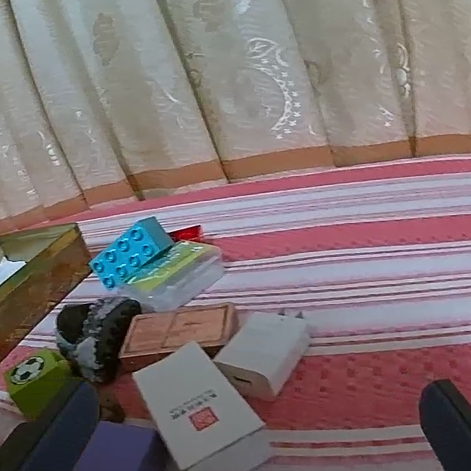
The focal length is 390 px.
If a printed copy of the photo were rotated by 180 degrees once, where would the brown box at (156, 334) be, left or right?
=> Right
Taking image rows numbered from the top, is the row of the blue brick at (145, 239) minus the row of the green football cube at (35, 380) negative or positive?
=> Negative
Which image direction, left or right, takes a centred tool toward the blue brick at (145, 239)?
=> Left
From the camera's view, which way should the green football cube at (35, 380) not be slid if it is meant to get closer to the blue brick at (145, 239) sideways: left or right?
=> Left
